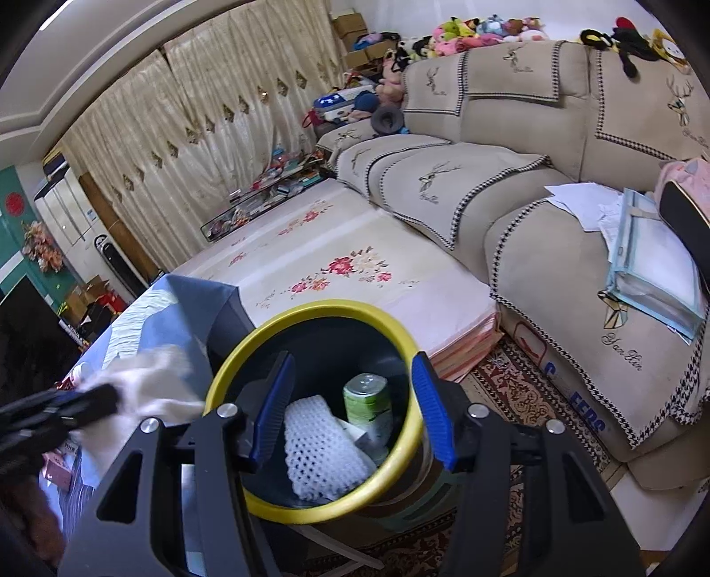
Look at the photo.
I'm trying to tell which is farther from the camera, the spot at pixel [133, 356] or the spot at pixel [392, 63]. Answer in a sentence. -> That's the spot at pixel [392, 63].
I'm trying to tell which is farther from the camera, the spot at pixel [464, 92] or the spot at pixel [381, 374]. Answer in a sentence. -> That's the spot at pixel [464, 92].
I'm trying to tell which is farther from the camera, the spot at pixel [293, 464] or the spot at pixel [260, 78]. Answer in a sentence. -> That's the spot at pixel [260, 78].
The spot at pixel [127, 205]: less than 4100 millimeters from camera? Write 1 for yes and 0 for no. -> 1
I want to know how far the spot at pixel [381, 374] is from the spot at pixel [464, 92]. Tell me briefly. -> Somewhere around 1508 millimeters.
